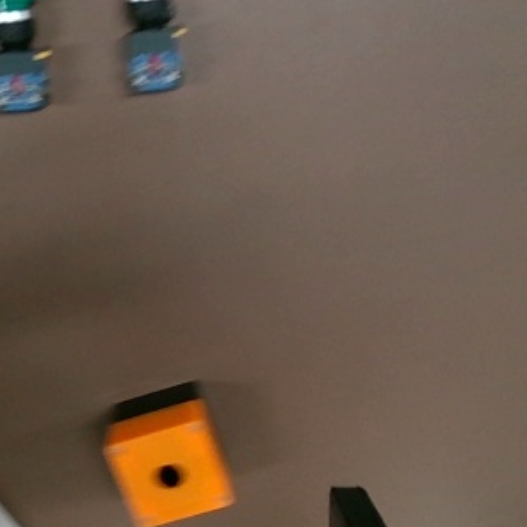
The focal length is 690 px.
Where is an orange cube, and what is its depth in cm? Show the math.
Location: (162, 453)
Edges: (143, 395), (184, 516)
Apparent size = sqrt((184 - 143)^2 + (516 - 395)^2) = 128 px
Real size: about 9.8 cm
Distance from the camera = focal length * real size / apparent size = 690 * 9.8 / 128 = 52.8 cm
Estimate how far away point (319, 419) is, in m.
0.570
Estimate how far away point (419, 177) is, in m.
0.509
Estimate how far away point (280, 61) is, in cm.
48.5
